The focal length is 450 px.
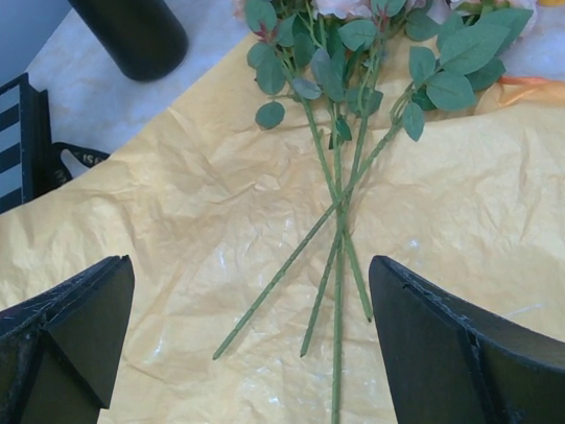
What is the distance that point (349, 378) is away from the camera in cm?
35.1

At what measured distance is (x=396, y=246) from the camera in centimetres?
38.1

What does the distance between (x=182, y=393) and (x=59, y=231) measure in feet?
0.683

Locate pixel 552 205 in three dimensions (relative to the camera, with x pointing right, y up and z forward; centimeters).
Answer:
(20.6, 0.5, 35.3)

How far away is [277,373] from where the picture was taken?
0.367 meters

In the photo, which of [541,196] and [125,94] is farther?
[125,94]

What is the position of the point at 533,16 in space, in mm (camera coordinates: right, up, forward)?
(222, 174, 406)

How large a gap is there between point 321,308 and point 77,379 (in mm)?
292

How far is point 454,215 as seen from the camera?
375mm

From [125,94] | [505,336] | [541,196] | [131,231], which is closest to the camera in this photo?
[505,336]

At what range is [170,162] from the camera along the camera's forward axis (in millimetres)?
481

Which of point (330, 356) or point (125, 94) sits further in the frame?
point (125, 94)

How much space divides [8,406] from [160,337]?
0.348 m

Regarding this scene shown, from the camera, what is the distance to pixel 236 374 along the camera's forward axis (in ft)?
1.232

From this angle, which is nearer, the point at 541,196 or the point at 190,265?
the point at 541,196

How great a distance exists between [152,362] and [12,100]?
0.414 meters

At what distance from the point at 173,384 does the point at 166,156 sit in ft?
0.767

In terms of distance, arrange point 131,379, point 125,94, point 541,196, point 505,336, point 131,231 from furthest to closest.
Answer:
point 125,94 > point 131,231 > point 131,379 > point 541,196 > point 505,336

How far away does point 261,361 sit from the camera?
374 millimetres

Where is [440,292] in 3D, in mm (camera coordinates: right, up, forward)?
(38, -19, 111)

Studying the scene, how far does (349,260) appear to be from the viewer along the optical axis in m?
0.389

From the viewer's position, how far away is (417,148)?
40.1 cm

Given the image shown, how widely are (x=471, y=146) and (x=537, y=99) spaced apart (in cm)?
6.1
